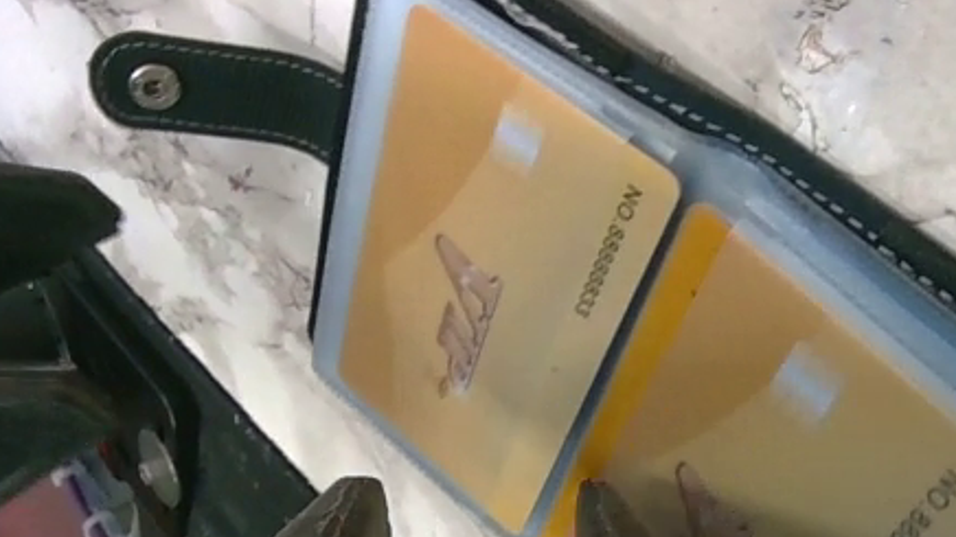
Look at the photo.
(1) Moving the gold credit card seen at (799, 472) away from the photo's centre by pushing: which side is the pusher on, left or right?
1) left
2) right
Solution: 1
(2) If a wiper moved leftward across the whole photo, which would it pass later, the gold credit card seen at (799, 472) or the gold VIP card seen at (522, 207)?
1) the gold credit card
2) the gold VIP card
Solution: 2
